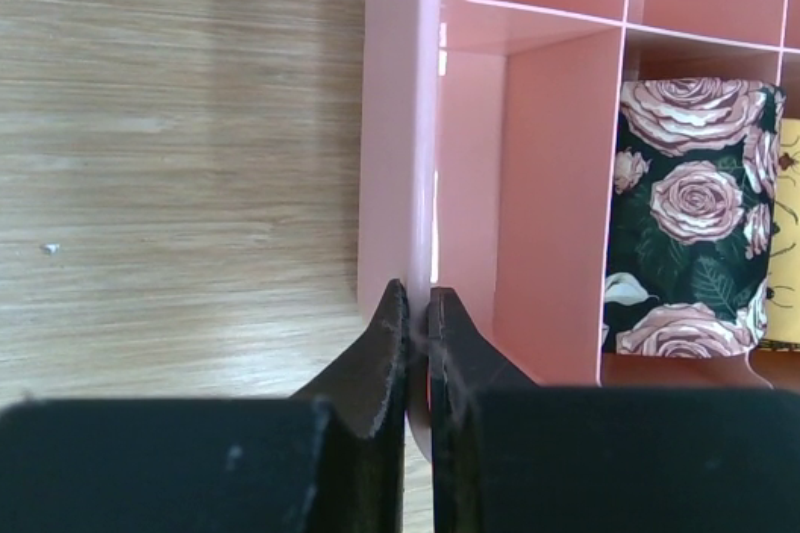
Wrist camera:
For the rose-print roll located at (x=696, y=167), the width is 4.4 cm.
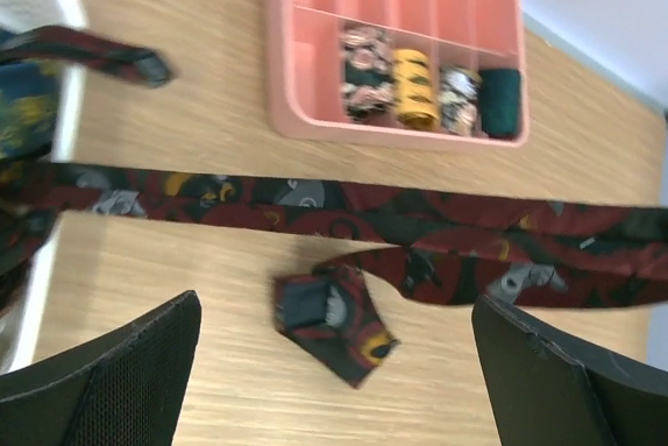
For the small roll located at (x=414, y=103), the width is 4.1 cm.
